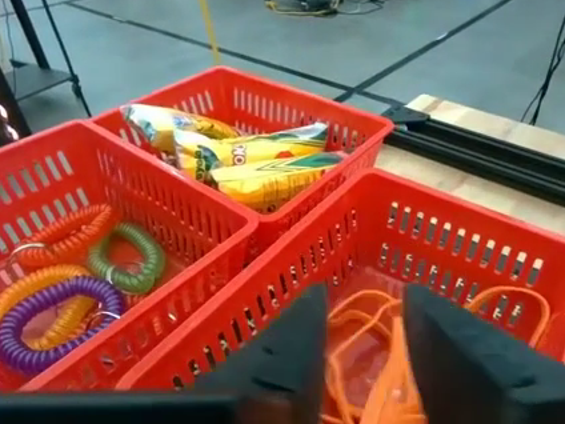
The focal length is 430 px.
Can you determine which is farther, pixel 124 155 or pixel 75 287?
pixel 124 155

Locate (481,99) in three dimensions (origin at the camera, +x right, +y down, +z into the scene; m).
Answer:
(1.217, -0.688, 2.532)

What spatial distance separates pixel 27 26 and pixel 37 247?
9.982 feet

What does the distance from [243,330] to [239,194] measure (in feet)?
0.26

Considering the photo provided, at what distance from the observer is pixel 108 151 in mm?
254

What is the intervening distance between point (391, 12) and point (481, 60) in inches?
50.65

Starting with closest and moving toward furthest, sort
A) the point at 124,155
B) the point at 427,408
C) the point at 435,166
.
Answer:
the point at 427,408
the point at 124,155
the point at 435,166

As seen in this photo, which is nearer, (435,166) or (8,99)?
(435,166)

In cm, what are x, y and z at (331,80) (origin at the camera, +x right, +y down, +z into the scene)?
(32.7, -86.5, 284.8)

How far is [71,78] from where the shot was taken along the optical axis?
277.6cm

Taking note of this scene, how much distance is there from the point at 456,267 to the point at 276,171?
10.5 cm

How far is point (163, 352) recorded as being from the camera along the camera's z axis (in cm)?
13.9

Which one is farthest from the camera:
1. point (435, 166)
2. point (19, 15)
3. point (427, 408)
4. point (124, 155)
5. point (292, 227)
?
point (19, 15)

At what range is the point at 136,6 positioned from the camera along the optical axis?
14.328 ft

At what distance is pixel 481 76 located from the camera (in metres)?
2.77

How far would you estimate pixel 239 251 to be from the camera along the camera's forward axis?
18.1cm

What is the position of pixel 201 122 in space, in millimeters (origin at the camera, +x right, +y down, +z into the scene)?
(-48, -54, 268)

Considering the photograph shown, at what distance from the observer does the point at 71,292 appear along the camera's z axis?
8.42 inches

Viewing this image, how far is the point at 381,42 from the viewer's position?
11.035ft

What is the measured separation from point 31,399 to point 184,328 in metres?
0.11

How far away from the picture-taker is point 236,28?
3.76m

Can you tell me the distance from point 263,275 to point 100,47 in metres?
3.83

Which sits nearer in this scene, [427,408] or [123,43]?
[427,408]
